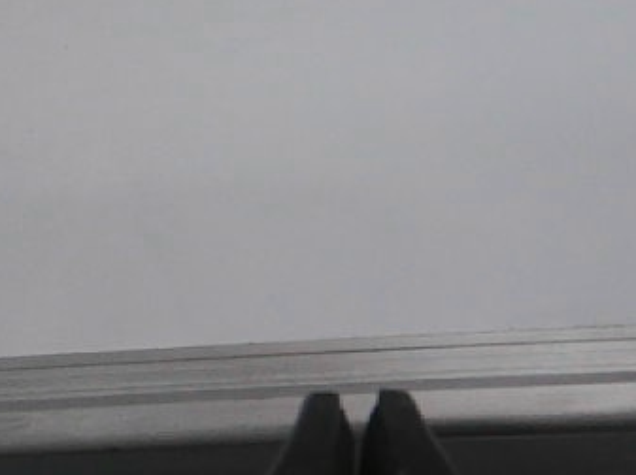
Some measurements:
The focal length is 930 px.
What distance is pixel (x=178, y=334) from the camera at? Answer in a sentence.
It's 20.9 cm away.

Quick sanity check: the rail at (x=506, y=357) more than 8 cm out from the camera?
yep

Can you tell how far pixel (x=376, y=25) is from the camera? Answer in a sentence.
I'd estimate 21.3 cm.

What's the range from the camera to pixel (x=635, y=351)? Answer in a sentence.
It's roughly 19.0 cm from the lens.

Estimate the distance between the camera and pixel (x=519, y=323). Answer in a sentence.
Pixel (x=519, y=323) sits about 19.9 cm away.

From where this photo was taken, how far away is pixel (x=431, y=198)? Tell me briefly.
Approximately 20.6 cm.

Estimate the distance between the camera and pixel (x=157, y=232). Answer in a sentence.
I'd estimate 21.4 cm.

